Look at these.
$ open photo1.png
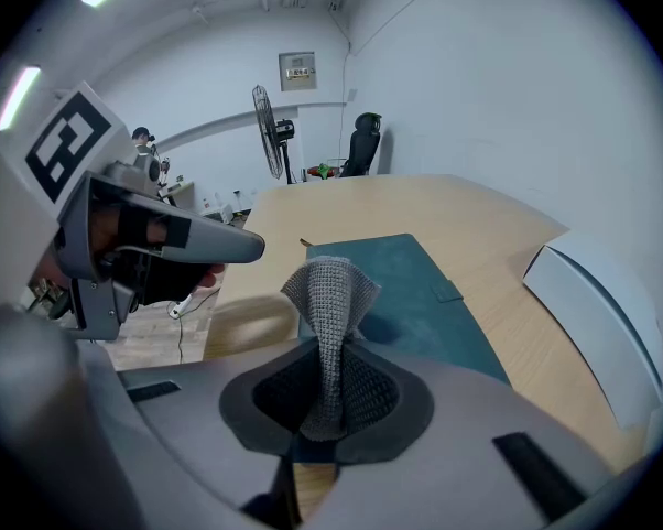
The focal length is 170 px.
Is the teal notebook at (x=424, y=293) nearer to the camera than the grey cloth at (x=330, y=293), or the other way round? the grey cloth
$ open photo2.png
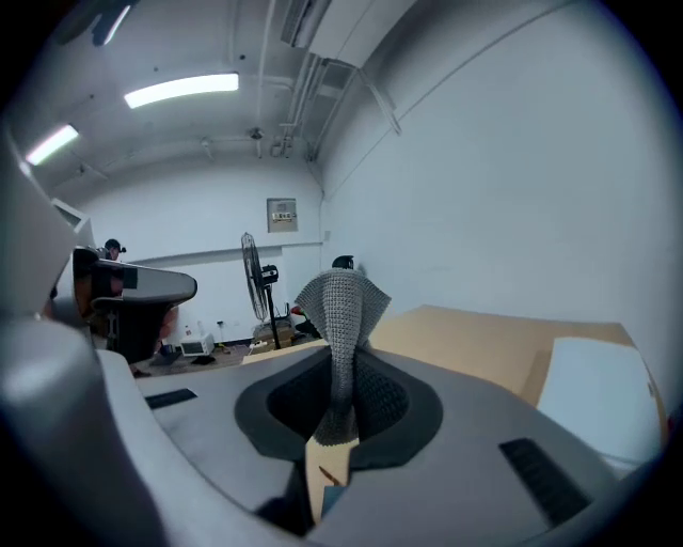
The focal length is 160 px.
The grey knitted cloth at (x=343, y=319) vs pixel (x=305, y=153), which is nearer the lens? the grey knitted cloth at (x=343, y=319)
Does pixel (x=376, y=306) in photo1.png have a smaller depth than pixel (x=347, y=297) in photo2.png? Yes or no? no
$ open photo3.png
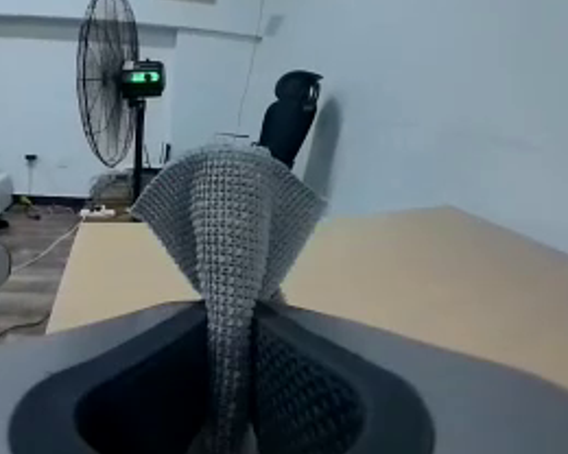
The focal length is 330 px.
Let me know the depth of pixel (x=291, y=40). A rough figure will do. 196 centimeters
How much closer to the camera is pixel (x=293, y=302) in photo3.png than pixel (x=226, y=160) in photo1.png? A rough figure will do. 143 centimeters
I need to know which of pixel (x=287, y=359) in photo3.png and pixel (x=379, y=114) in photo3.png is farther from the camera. pixel (x=379, y=114) in photo3.png
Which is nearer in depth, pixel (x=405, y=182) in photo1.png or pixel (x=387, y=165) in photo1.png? pixel (x=405, y=182) in photo1.png
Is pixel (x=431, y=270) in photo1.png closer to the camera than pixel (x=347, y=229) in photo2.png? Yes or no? yes
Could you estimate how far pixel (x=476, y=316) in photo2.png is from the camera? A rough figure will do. 61 centimeters
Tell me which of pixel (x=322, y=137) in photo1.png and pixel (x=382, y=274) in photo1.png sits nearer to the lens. pixel (x=382, y=274) in photo1.png
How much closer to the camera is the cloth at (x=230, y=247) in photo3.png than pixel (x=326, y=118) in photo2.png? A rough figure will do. 175 centimeters
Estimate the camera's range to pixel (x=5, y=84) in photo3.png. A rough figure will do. 173 centimeters
